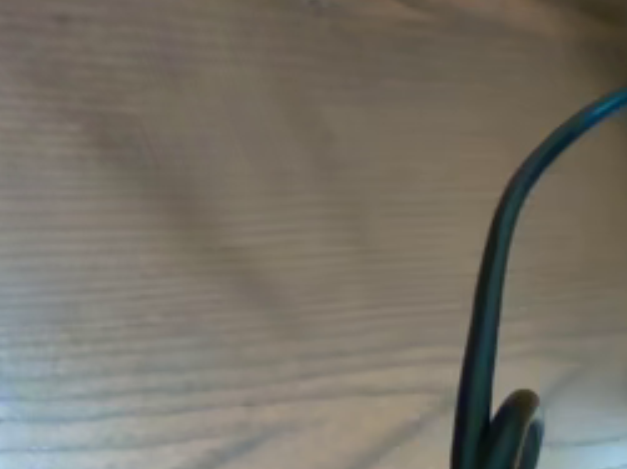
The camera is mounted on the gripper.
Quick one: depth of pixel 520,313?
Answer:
16.6 in
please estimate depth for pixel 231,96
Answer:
13.0 in
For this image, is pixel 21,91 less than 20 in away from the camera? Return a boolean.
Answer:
true
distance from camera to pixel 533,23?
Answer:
15.9 in
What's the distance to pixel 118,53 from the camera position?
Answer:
12.2 in
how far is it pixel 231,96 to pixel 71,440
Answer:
5.6 in
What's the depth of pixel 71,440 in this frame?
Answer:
12.4 in
